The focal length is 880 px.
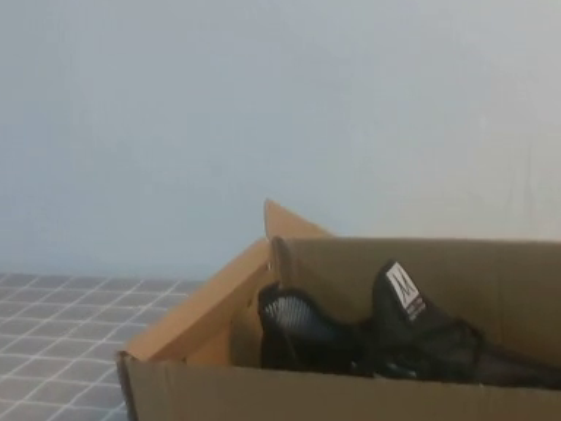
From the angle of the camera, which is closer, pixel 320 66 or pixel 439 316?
pixel 439 316

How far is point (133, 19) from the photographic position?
2.989 ft

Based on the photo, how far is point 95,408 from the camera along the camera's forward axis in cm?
74.0

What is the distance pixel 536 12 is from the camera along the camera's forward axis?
75.3cm

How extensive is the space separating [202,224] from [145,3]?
238mm

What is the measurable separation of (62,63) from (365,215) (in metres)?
0.36

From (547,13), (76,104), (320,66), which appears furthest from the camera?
(76,104)

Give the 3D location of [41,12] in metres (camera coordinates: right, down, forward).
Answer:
(-0.247, -0.205, 0.951)

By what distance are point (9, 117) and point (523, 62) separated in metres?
0.57

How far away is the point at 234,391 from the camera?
505 millimetres

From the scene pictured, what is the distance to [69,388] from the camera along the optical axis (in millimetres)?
784

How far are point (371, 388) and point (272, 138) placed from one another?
1.547ft

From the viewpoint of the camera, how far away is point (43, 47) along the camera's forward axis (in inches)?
38.03

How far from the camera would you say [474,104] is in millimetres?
804

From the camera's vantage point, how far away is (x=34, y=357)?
85.9 cm

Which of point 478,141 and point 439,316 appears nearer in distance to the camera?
point 439,316

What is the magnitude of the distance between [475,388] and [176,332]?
21.7 cm

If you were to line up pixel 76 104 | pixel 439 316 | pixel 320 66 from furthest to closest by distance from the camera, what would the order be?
pixel 76 104 → pixel 320 66 → pixel 439 316

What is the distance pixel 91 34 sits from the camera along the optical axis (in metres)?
0.94

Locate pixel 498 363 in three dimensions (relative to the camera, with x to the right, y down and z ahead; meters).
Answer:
(0.145, 0.101, 0.571)

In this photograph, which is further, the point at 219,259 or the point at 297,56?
the point at 219,259

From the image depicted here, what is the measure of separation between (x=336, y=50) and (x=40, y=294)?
1.481ft

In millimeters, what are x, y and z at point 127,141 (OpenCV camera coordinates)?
(-164, -75, 971)
